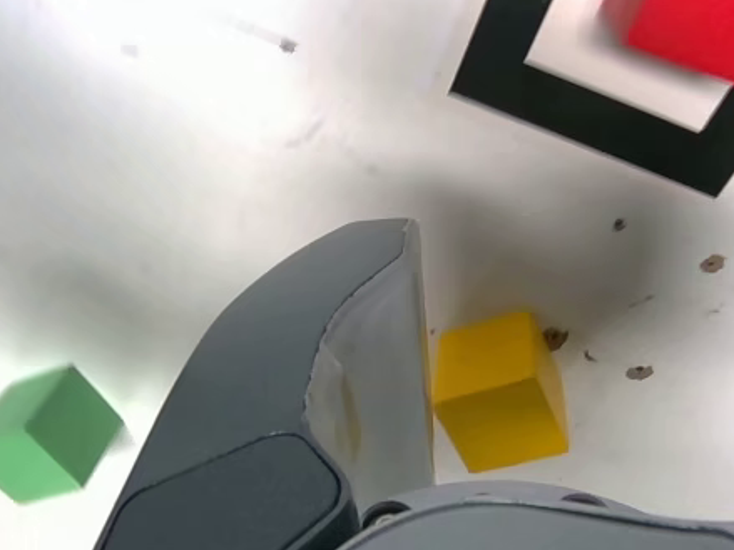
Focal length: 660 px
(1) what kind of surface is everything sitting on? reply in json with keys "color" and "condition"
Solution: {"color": "white", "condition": "scuffed, with some small chips and marks"}
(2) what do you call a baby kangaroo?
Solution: a baby kangaroo is called a joey.
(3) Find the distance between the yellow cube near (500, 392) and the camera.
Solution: 0.223 meters
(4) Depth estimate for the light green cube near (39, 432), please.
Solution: 0.277 meters
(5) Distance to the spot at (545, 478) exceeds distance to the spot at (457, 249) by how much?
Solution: 0.061 meters
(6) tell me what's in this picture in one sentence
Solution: a grey gripper finger is next to a yellow block on a marked white surface, with a green block to the left and a red one on a black-bordered white square at the top right.
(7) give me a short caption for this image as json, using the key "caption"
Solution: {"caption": "a robot gripper among colorful blocks on a worn white surface"}
